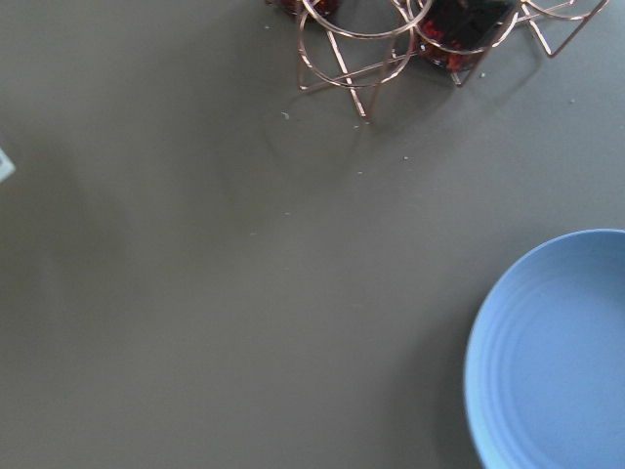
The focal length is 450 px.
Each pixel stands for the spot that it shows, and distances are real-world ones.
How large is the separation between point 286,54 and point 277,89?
0.034 m

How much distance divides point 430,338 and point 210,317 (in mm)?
170

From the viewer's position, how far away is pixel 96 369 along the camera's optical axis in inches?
13.38

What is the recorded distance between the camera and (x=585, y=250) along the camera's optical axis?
1.149 ft

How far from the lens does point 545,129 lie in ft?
1.279

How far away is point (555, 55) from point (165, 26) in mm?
345

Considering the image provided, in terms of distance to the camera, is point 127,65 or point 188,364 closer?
point 188,364

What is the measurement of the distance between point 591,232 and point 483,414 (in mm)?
158

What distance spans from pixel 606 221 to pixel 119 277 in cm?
39.8

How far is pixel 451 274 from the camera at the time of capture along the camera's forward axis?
1.189 feet

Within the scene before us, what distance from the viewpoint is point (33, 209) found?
0.364m

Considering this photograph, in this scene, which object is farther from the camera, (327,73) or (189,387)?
(327,73)

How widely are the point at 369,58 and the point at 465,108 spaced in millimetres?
94

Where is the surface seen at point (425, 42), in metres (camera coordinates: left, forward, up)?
(-0.094, 0.379, 0.162)

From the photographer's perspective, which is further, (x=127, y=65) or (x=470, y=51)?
(x=127, y=65)

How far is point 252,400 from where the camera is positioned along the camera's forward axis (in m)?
0.338

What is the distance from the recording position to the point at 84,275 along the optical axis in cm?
35.4

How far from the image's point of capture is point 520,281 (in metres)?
0.347

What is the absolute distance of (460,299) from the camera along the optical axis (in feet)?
1.177

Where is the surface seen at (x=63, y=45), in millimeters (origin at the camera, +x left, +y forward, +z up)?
(217, 394, 167)

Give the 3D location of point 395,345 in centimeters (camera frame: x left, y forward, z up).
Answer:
(-6.3, 34.9, -8.3)
